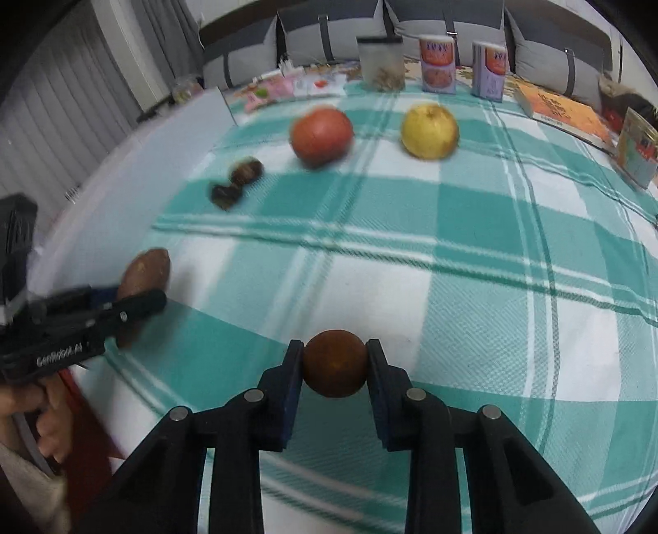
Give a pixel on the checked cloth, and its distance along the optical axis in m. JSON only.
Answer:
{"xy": [494, 245], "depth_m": 0.164}

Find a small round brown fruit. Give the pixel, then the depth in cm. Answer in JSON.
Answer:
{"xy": [334, 364], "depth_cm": 9.9}

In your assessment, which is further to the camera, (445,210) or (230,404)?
(445,210)

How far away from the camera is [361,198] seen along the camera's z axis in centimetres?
21.5

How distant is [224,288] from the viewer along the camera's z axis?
19.6 cm

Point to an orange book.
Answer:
(564, 111)

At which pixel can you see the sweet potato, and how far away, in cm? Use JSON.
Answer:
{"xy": [143, 274], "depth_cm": 14.6}

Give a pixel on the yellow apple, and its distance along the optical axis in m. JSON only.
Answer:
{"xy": [429, 131], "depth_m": 0.198}

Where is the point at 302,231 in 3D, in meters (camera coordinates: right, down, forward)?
(-0.025, -0.043, 0.209)

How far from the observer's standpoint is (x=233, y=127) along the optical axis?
1.315 ft

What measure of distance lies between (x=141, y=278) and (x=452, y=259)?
224 mm

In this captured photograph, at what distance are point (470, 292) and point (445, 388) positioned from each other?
65 millimetres

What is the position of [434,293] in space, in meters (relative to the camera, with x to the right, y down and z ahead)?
(0.067, 0.007, 0.157)

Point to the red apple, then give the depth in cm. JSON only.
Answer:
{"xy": [323, 135], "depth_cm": 20.9}

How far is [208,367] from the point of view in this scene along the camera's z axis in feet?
0.530

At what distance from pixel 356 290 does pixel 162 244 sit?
0.805 ft

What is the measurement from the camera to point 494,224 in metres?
0.173

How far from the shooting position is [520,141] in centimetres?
22.8

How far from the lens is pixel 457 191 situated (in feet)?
0.652

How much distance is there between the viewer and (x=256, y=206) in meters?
0.243

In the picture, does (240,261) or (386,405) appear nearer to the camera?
(386,405)

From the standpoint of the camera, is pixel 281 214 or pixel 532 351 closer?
pixel 532 351

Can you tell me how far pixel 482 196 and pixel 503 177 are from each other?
1.98 inches
